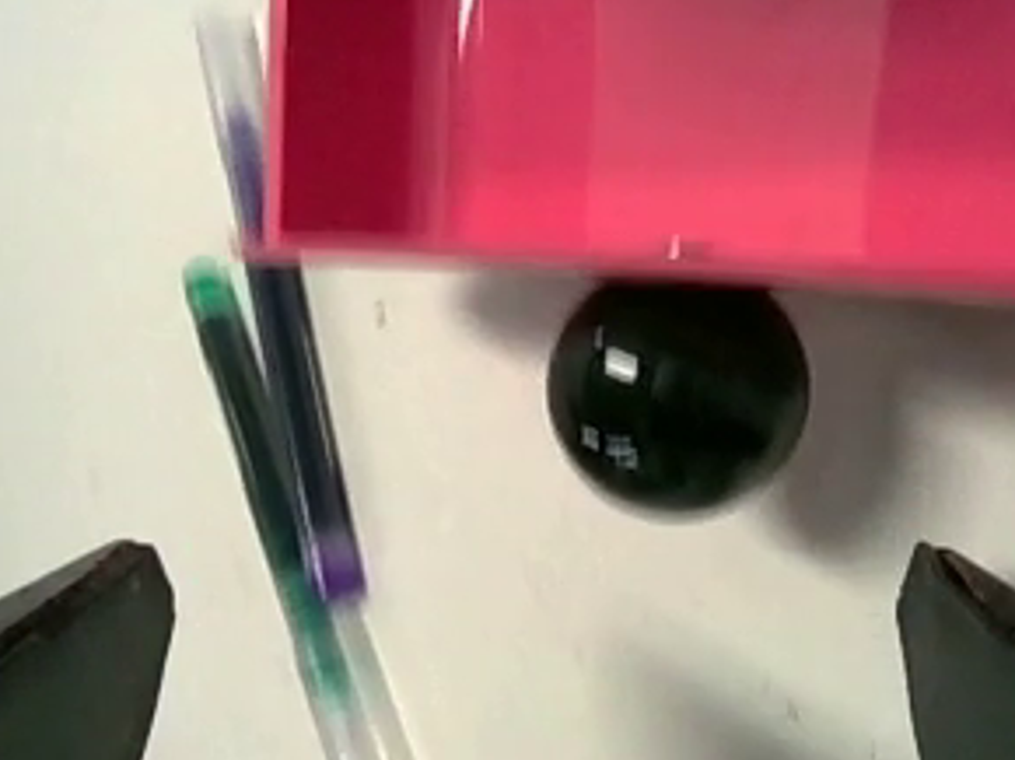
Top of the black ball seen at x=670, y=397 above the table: 1.5 in
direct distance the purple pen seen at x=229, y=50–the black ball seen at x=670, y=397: 8.5 in
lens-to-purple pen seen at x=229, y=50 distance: 12.9 in
